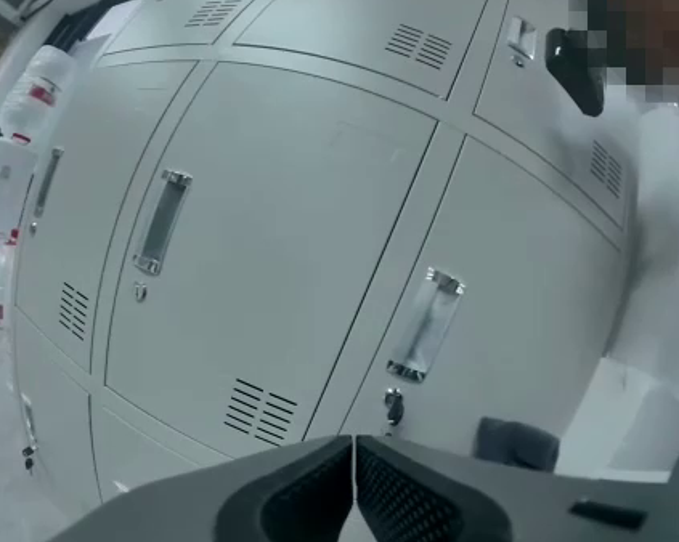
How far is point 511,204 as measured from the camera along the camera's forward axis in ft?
0.701

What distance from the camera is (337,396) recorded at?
0.209 meters

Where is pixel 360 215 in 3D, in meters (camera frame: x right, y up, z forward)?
(0.018, 0.050, 0.216)

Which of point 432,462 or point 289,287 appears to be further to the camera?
point 289,287

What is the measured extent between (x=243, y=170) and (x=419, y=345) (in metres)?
0.235

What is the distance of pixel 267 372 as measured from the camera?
0.694 ft

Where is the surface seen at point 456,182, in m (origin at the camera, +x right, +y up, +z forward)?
(0.110, 0.088, 0.216)

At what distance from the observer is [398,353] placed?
0.688ft

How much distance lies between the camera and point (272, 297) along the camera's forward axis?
21.5 cm

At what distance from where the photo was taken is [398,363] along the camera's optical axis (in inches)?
8.24

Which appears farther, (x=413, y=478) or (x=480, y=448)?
(x=480, y=448)

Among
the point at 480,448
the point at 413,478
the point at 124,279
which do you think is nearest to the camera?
the point at 413,478

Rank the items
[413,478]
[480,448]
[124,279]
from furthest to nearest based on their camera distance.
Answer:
[124,279] → [480,448] → [413,478]

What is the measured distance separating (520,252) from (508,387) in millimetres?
143

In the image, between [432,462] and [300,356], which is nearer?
[432,462]

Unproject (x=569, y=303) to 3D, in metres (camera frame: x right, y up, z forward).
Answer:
(0.257, -0.027, 0.207)

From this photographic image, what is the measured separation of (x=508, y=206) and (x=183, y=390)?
38.6 cm

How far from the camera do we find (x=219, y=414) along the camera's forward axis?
21.0 centimetres

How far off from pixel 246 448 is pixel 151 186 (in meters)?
0.300

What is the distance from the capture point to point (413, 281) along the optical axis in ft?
0.698

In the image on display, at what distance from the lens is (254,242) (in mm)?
217

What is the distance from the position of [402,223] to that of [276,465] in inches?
7.92

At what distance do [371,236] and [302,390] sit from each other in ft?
0.517
